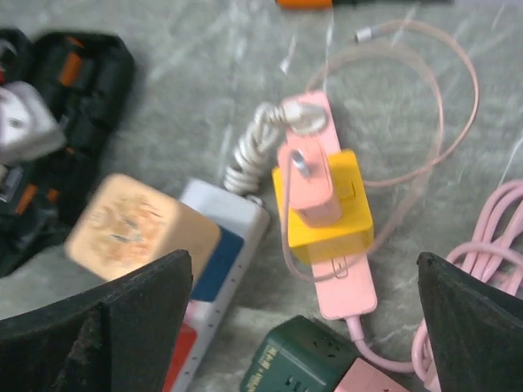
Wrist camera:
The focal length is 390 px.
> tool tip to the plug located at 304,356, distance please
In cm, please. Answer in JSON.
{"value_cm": 13.1}
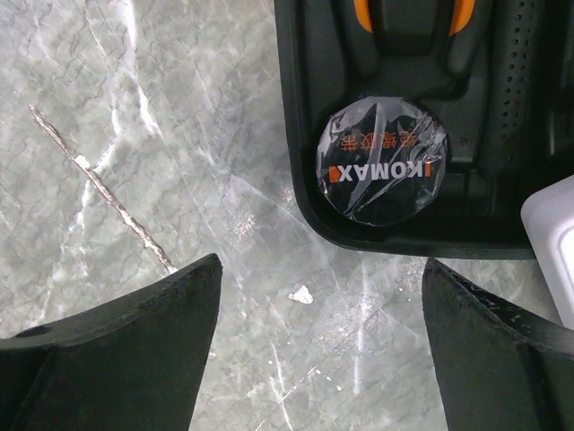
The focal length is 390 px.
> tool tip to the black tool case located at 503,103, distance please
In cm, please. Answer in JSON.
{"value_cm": 9.7}
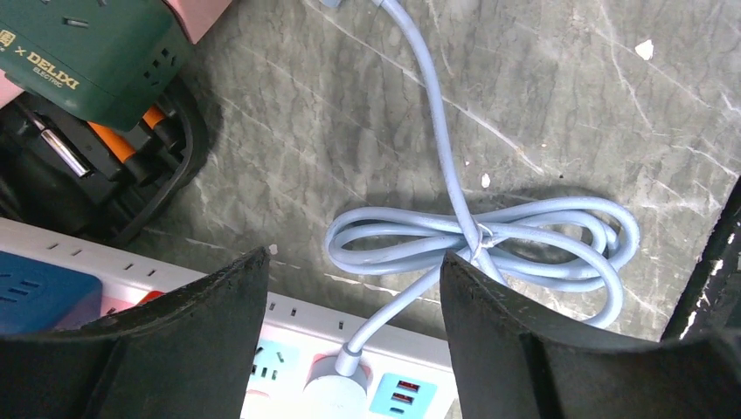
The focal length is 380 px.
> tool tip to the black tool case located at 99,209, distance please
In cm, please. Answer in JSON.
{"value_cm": 19.8}
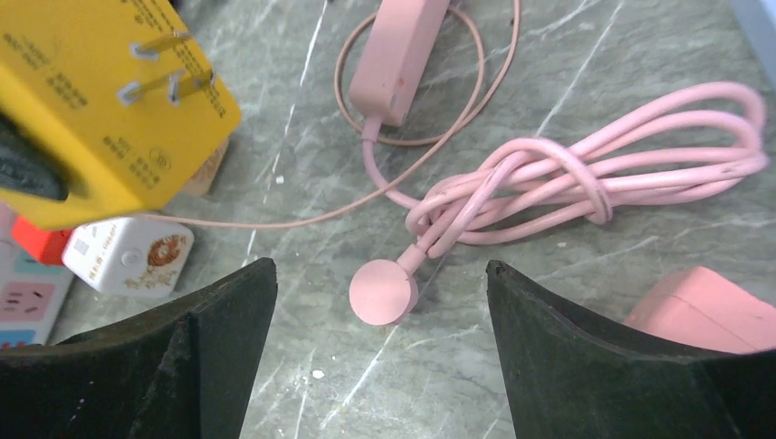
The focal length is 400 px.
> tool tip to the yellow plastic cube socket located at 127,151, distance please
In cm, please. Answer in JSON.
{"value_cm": 8.8}
